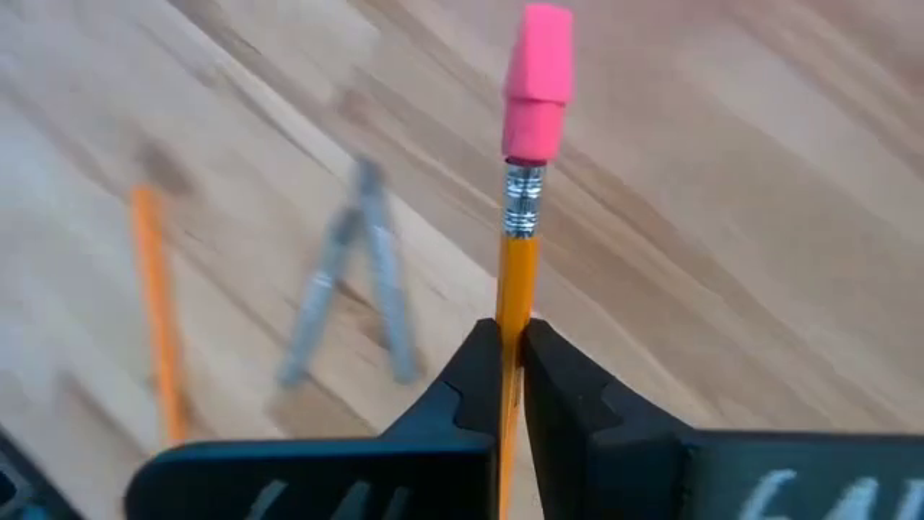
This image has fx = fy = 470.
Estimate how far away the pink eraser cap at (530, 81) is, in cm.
8.1
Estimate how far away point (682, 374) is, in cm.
15.6
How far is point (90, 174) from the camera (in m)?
0.23
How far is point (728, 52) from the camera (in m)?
0.13
